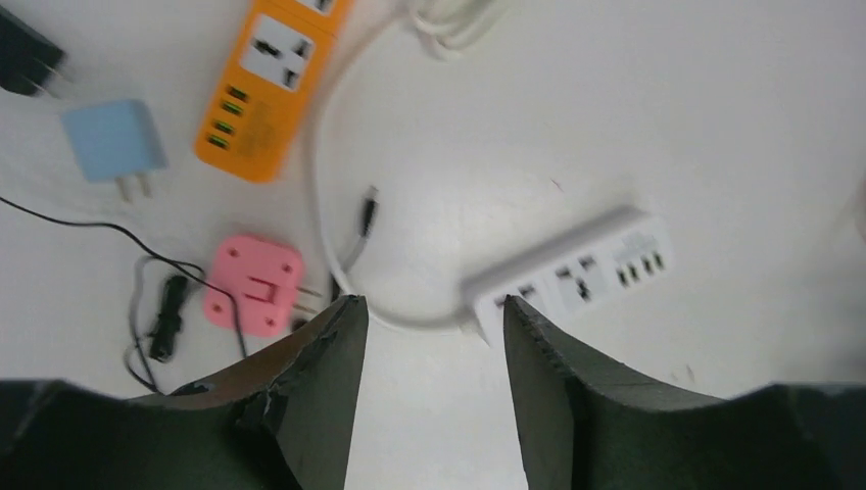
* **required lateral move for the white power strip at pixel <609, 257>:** right
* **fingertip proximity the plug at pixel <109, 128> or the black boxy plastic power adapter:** the plug
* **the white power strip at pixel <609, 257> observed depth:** 34.9 cm
